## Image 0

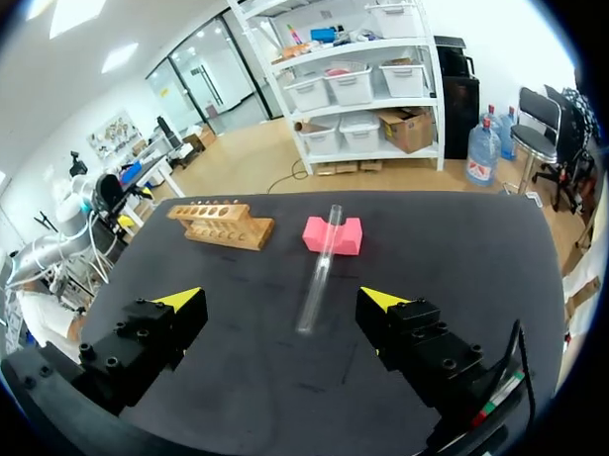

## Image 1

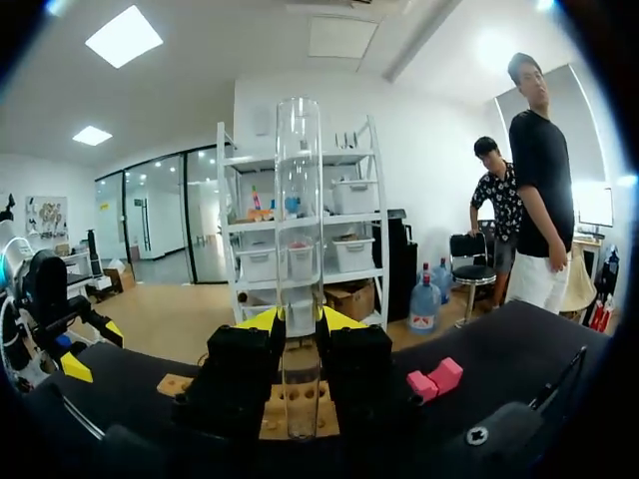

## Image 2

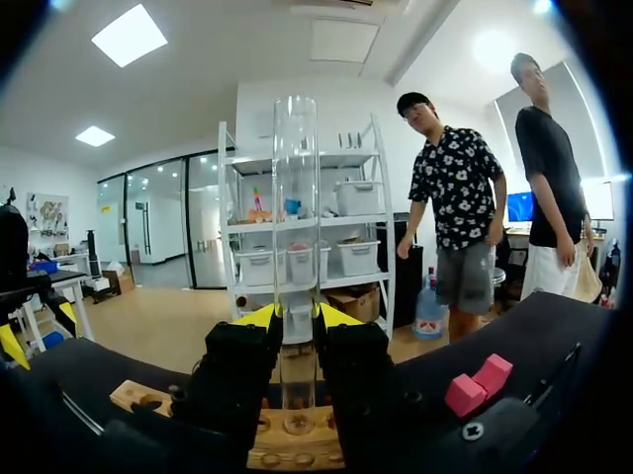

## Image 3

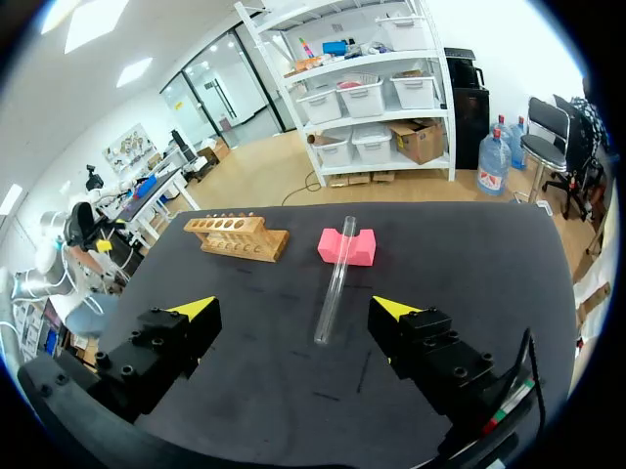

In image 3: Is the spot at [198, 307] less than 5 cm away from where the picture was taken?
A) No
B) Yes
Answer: A) No
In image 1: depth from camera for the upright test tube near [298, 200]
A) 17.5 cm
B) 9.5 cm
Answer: B) 9.5 cm
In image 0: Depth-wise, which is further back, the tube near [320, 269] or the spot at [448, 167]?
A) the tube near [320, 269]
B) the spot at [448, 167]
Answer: B) the spot at [448, 167]
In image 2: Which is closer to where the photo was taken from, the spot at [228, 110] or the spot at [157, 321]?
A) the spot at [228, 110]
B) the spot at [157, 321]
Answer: B) the spot at [157, 321]
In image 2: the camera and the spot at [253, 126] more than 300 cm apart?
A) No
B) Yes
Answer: A) No
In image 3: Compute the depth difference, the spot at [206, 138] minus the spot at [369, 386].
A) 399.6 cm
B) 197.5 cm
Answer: A) 399.6 cm
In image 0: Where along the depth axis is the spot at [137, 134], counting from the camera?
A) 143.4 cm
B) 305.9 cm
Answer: B) 305.9 cm
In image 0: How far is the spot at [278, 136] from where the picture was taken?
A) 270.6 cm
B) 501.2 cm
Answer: A) 270.6 cm
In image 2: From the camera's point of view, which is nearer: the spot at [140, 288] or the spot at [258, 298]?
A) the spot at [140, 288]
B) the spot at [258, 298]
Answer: B) the spot at [258, 298]
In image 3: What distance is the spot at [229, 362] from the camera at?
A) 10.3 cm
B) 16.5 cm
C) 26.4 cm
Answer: C) 26.4 cm
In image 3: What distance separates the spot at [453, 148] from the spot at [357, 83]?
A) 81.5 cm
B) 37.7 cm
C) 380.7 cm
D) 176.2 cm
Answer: A) 81.5 cm
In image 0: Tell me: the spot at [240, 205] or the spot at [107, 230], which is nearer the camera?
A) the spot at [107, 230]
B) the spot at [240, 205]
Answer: B) the spot at [240, 205]
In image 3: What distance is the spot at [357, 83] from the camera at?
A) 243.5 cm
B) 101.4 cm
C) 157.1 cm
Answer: B) 101.4 cm
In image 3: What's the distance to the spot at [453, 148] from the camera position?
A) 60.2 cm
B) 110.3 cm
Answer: B) 110.3 cm
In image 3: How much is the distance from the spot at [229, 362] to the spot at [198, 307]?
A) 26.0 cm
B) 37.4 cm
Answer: A) 26.0 cm
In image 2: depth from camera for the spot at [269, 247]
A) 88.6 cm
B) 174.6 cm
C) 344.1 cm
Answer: B) 174.6 cm
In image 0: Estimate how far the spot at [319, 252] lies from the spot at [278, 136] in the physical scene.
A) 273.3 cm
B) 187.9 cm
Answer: A) 273.3 cm
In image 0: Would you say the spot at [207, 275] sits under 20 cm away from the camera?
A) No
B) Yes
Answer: A) No
